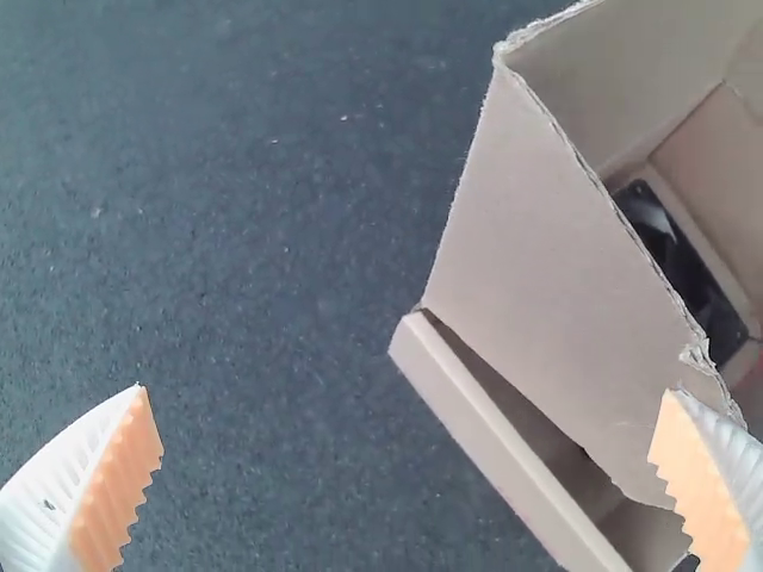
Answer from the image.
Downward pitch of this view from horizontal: 75 degrees
